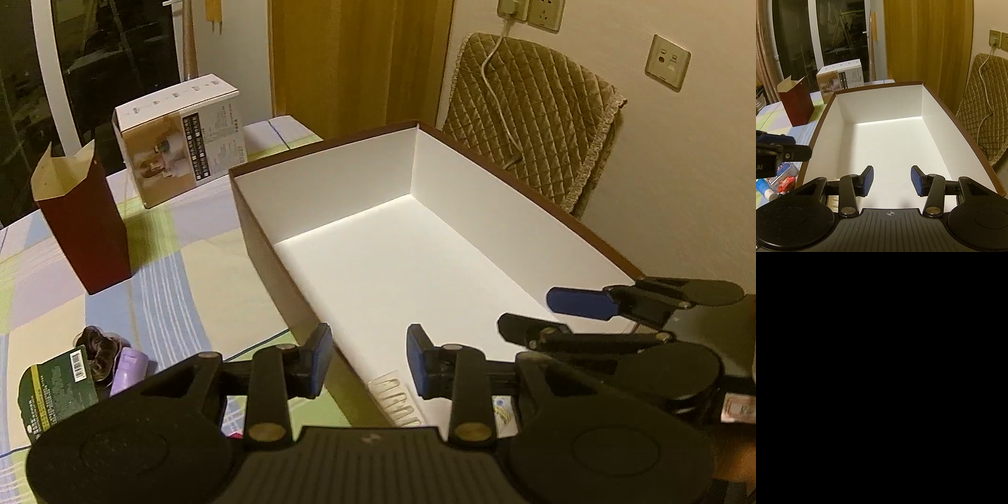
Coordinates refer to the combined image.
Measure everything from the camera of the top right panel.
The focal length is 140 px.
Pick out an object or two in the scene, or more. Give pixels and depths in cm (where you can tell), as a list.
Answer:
- blue-white tube [765,190]
- red packet [786,182]: 24.5 cm

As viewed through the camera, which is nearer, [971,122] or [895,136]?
[895,136]

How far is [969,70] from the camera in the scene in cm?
73.7

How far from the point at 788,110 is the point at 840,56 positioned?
1.479 metres

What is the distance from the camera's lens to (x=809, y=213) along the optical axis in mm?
49

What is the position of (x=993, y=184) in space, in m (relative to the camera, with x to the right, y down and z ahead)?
(0.136, 0.070, 0.128)

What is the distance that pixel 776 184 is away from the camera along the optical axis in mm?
259

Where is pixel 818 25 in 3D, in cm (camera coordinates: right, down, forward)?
(-74.2, -115.3, 124.6)

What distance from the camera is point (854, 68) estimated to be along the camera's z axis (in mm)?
522

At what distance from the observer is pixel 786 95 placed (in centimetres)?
39.7

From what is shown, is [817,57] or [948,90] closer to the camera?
[948,90]

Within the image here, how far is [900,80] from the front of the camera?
745 millimetres

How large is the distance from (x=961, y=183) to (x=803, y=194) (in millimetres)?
97

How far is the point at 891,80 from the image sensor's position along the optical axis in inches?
28.17

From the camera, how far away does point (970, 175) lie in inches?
7.37

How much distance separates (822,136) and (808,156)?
0.384ft

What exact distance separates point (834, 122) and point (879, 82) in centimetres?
43.5

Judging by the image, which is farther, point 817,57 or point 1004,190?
point 817,57
